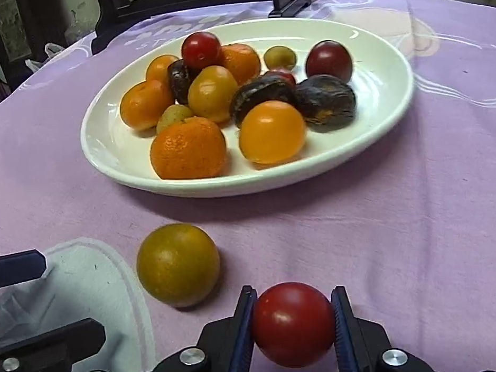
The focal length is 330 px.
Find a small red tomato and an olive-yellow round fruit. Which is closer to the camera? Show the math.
Small red tomato: pixel (292, 323), depth ≈ 9.9 cm
Olive-yellow round fruit: pixel (178, 264), depth ≈ 12.7 cm
Compare the depths: 9.9 < 12.7
Closer: small red tomato
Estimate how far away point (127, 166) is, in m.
0.200
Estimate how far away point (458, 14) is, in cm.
34.8
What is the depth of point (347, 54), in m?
0.223
